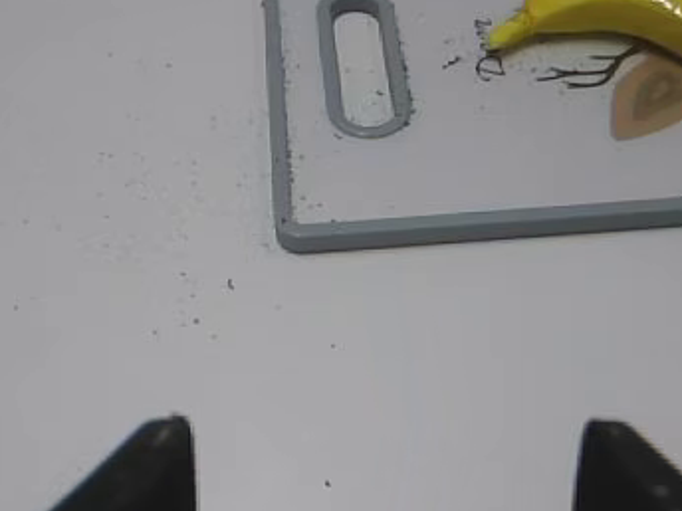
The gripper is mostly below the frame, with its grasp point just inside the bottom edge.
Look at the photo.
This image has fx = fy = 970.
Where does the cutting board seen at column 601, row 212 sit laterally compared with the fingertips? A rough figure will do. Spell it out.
right ninety-seven millimetres
